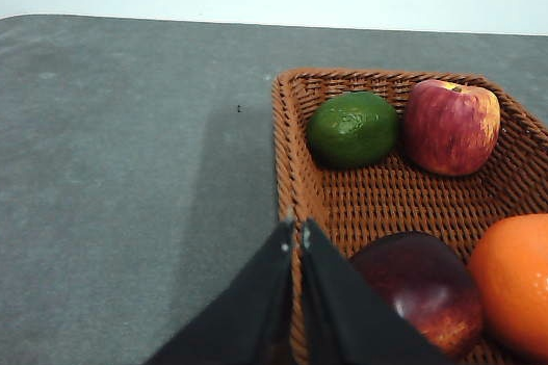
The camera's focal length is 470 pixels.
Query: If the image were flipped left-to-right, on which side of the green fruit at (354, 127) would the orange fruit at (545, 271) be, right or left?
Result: left
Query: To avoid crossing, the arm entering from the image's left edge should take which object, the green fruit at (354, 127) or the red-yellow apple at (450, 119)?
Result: the green fruit
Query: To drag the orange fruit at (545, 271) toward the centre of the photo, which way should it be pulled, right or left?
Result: left
